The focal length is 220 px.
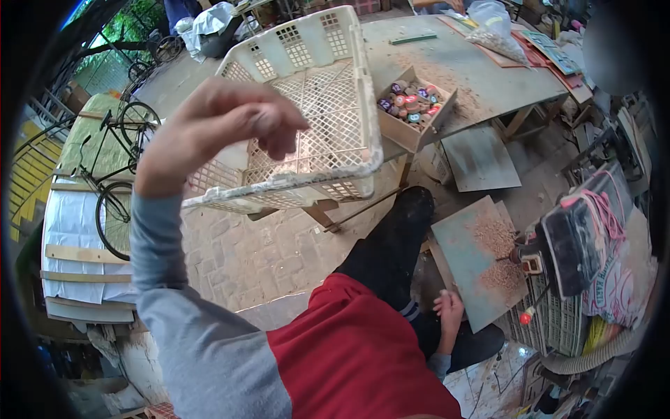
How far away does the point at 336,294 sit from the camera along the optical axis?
1.533 ft

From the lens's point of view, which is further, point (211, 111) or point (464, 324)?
point (464, 324)

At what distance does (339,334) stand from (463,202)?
107.3cm

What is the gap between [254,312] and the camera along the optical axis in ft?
3.465

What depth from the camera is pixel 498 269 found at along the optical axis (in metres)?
0.480

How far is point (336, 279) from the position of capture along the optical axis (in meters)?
0.519

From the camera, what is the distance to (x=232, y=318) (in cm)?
22.0

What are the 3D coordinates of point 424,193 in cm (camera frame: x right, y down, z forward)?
(25.5, -4.7, 61.2)

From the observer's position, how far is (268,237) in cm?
120.9

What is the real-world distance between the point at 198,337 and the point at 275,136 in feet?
0.619

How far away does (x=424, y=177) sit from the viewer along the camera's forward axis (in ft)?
3.778

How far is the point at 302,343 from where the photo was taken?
0.178 metres

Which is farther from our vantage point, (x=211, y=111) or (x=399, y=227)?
(x=399, y=227)

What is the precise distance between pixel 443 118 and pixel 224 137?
0.471 meters

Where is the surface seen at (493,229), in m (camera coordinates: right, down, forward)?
(0.461, 0.062, 0.523)

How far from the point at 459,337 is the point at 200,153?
70.0 cm

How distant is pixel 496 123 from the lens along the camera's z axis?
2.828 feet

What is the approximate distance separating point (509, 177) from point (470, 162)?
21.9 cm

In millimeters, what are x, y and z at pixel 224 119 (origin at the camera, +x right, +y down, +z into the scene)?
(-70, -54, 108)

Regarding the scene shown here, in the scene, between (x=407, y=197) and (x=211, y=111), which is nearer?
(x=211, y=111)

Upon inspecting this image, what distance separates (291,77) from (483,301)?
0.838m
